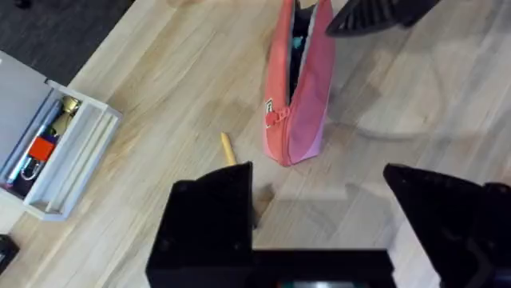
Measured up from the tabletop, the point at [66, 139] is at 4.2cm.
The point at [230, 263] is 31.4cm above the tabletop.
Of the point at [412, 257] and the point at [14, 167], the point at [412, 257] is lower.
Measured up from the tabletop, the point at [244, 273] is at 31.5cm.
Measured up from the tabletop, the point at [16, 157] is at 3.9cm.
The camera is 40.6cm above the tabletop.
